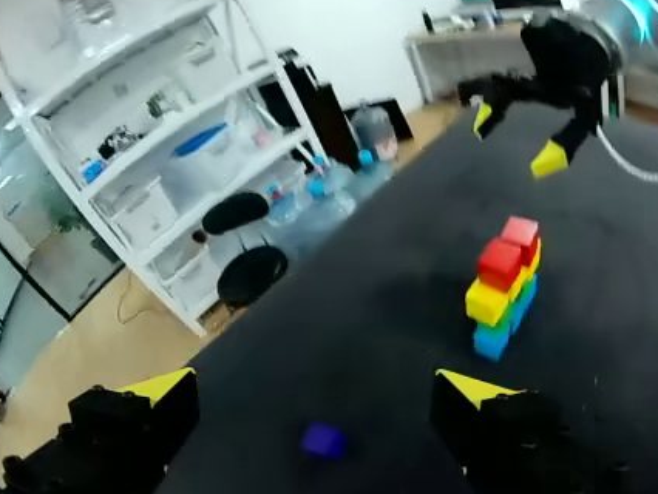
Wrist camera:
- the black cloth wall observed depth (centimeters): no black cloth wall in this image
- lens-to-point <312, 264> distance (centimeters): 52
